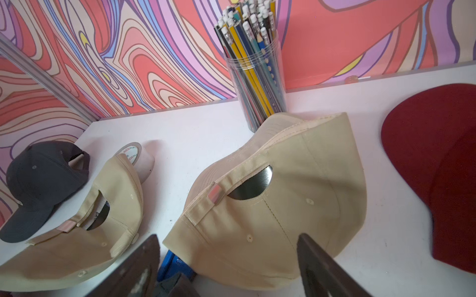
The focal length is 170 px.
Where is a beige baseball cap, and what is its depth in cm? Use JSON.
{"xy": [270, 206], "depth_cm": 23.0}
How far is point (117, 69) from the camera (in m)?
0.516
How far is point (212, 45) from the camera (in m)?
0.392
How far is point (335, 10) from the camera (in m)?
0.287
